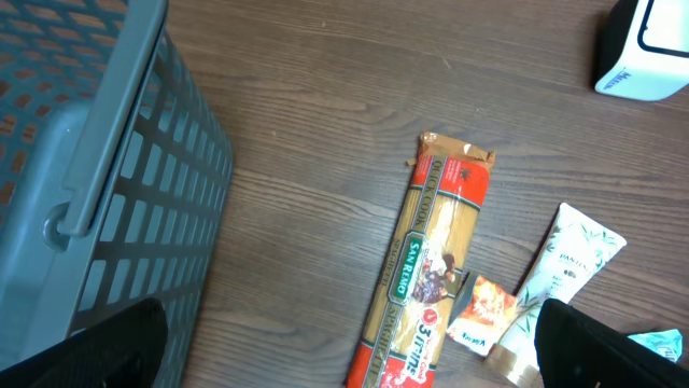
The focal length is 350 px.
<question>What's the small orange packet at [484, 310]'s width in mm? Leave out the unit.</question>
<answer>59</answer>
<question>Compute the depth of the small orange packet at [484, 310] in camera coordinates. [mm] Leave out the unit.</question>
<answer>371</answer>
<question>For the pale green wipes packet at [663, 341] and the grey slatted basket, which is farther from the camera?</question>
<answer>pale green wipes packet</answer>
